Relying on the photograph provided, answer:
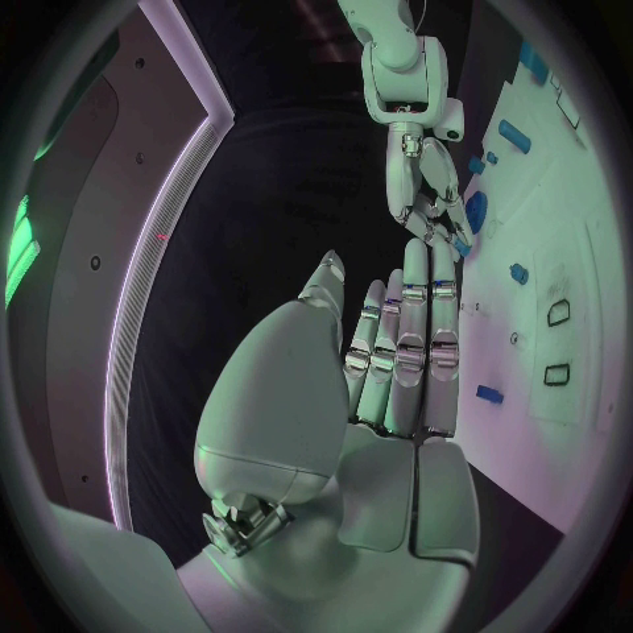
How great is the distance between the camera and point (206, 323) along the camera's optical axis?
30.30 inches

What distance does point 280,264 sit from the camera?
716 mm

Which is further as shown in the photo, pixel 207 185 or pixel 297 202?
pixel 207 185

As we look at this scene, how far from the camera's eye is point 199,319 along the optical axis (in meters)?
0.783

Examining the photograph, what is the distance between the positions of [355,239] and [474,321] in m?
0.528

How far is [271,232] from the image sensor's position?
0.752 meters

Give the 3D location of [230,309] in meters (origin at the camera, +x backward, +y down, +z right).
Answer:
(-0.746, -0.031, -0.401)

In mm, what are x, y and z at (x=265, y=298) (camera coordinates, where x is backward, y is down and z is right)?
(-709, -62, -220)

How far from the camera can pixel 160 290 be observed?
91.3 cm

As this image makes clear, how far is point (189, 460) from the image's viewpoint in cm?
68.4

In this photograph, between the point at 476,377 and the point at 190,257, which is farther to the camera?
the point at 190,257

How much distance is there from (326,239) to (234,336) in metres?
0.503

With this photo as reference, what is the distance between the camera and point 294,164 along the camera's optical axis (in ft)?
2.584

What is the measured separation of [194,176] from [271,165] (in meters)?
0.693

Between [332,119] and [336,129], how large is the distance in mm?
99

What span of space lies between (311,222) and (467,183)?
57.5cm

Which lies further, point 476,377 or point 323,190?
point 323,190

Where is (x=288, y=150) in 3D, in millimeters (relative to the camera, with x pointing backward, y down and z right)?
(-817, -732, -175)

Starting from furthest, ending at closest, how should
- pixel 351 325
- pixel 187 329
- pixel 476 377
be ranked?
pixel 187 329, pixel 351 325, pixel 476 377

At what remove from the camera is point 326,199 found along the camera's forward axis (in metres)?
0.711

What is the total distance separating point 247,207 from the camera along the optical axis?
0.815 metres

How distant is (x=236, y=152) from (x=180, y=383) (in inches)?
47.25

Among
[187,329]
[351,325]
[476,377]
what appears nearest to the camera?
[476,377]
